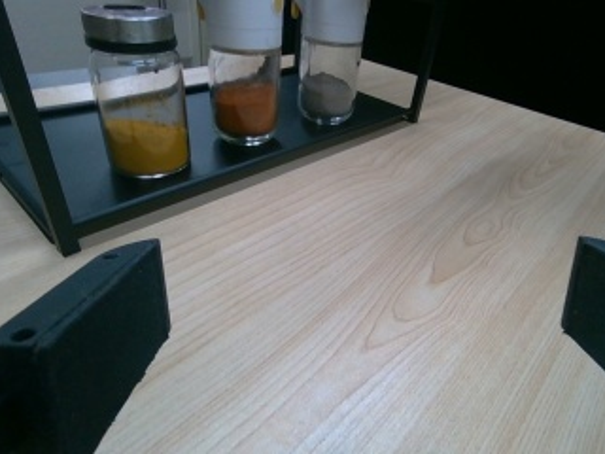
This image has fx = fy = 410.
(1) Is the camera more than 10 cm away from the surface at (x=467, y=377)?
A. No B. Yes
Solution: B
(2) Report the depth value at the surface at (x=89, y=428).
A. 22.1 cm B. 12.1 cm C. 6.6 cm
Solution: C
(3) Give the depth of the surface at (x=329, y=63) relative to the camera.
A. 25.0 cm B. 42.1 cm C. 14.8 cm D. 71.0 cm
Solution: B
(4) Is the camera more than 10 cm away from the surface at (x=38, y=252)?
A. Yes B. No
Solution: A
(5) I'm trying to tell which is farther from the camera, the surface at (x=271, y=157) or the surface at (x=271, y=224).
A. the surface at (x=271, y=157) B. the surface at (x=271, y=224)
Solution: A
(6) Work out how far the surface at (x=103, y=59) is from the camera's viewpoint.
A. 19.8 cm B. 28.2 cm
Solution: B
